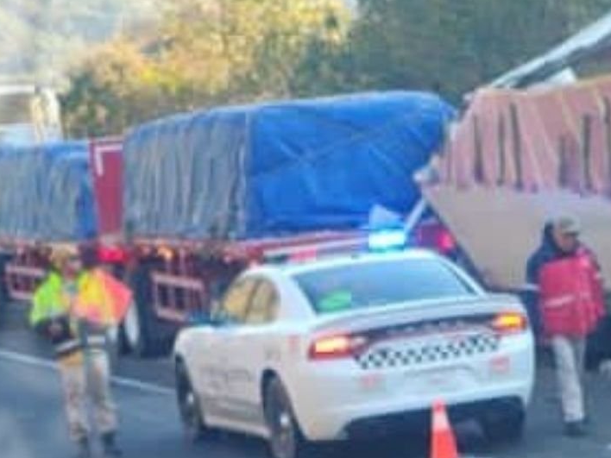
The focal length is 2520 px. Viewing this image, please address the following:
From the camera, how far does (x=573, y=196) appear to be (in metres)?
22.7

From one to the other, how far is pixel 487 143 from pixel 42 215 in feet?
44.2

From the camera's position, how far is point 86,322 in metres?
18.1

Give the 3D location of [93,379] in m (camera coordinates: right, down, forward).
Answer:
(-1.54, 1.09, 18.29)

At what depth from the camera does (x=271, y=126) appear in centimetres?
2715

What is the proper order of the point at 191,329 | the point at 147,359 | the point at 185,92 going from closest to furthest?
the point at 191,329, the point at 147,359, the point at 185,92

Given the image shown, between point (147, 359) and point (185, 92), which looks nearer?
point (147, 359)

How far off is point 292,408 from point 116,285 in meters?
2.61

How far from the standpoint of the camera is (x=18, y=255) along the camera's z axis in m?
38.9

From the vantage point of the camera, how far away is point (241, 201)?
26.8 m

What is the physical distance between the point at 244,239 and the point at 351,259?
8.85m

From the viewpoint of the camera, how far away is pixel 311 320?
16.6 m

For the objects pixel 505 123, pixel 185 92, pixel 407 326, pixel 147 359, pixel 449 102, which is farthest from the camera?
pixel 185 92

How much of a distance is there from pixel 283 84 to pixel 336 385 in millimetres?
41559

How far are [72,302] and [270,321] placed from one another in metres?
1.66

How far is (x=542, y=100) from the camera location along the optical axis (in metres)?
23.2

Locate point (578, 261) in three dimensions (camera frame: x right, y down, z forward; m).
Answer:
(1.95, 0.23, 17.96)

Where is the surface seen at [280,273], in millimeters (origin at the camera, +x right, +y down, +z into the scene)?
(-171, 312, 17536)

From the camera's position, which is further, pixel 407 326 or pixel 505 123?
pixel 505 123

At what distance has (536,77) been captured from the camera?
26.6 metres

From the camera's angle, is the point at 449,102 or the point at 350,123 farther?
the point at 449,102

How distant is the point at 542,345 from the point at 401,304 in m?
6.79

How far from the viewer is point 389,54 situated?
42.4 m
